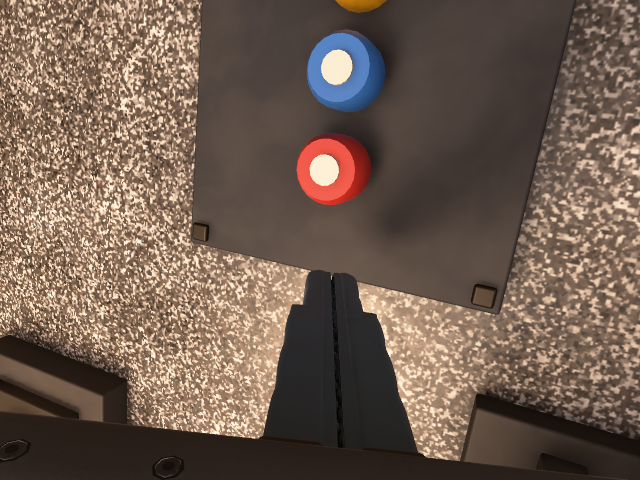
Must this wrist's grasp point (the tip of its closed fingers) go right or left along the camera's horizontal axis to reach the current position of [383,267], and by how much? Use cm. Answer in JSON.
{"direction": "right", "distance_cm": 3.2}

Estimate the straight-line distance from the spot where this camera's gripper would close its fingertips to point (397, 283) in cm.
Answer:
5.3

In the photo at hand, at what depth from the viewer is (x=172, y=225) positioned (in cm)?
32.1

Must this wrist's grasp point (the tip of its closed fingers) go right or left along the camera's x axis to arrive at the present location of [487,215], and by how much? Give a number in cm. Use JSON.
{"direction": "right", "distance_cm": 8.2}

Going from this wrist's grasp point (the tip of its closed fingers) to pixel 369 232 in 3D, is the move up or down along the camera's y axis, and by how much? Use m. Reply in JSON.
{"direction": "up", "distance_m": 0.031}

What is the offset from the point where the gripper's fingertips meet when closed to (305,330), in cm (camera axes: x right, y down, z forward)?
(-0.9, 0.3, -6.8)

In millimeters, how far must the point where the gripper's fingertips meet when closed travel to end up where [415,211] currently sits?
68

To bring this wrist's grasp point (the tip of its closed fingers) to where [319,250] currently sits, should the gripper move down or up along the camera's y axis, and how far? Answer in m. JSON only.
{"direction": "up", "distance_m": 0.020}

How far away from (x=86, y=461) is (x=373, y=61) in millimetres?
193

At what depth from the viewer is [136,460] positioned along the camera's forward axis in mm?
66

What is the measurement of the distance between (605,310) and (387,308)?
12.0 centimetres

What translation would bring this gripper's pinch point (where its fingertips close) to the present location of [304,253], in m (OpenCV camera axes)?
(-0.014, -0.019, 0.053)

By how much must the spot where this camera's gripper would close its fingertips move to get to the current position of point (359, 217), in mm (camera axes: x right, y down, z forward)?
(18, -40, 36)

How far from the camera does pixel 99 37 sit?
12.25 inches

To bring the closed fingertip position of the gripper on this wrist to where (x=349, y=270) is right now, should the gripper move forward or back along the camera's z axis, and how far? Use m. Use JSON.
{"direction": "forward", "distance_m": 0.044}

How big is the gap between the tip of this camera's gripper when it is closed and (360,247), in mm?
49

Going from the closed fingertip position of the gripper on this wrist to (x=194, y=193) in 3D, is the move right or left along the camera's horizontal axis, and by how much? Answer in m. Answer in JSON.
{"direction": "left", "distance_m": 0.088}

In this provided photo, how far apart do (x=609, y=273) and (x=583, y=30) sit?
125 millimetres

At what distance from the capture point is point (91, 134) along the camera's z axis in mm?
331

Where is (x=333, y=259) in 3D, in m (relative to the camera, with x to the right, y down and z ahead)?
(0.008, 0.012, 0.253)
